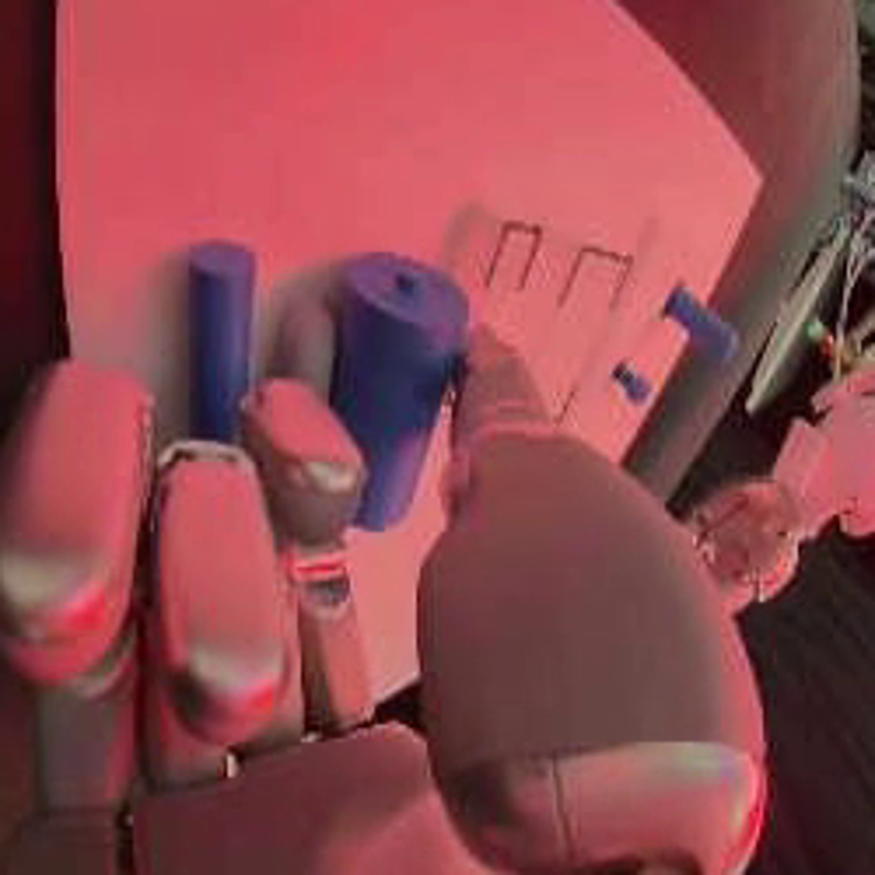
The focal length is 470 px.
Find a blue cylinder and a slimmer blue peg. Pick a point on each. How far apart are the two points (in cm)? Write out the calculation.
Blue cylinder: pixel (386, 376), depth ~ 11.1 cm
Slimmer blue peg: pixel (218, 334), depth ~ 9.4 cm
Gap across the image ~ 3.6 cm
Depth gap = 11.1 - 9.4 = 1.7 cm
Distance = sqrt(gap across the image**2 + depth gap**2) = sqrt(3.6**2 + 1.7**2) = 4.0 cm
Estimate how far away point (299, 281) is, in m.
0.116
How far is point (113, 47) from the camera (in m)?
0.065
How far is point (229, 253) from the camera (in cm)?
9.4
